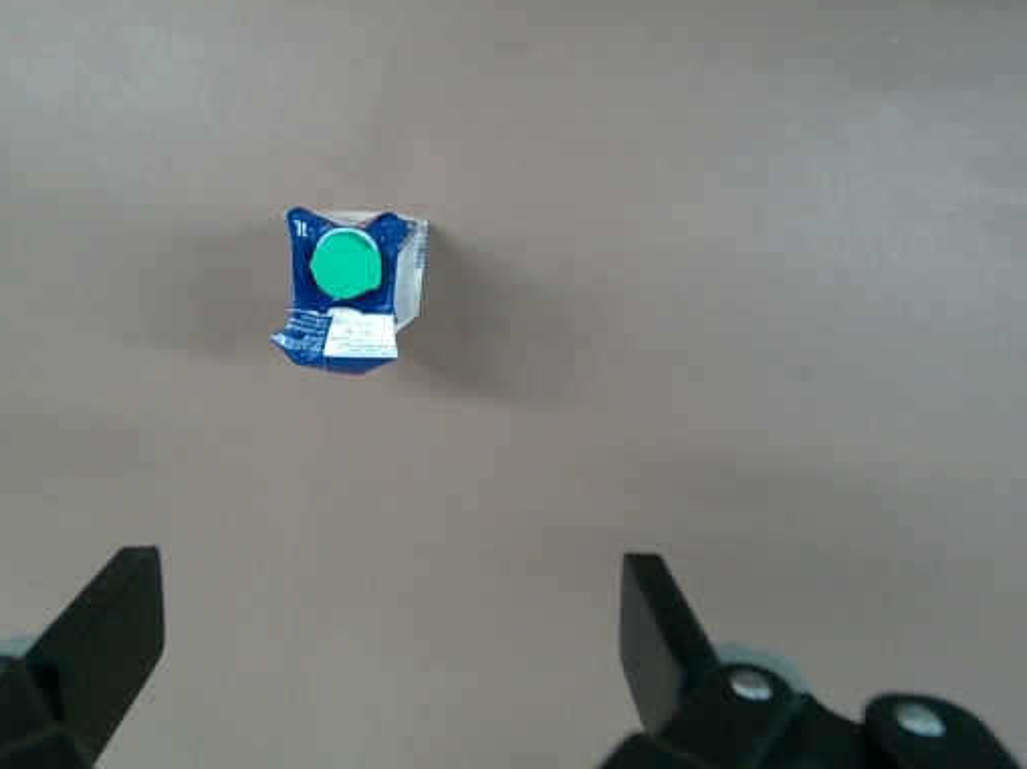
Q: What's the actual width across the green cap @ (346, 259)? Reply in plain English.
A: Edge to edge, the green cap @ (346, 259) spans 3.3 centimetres.
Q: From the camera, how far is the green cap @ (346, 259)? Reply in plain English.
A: The z-distance from the camera to the green cap @ (346, 259) is 37.7 centimetres.
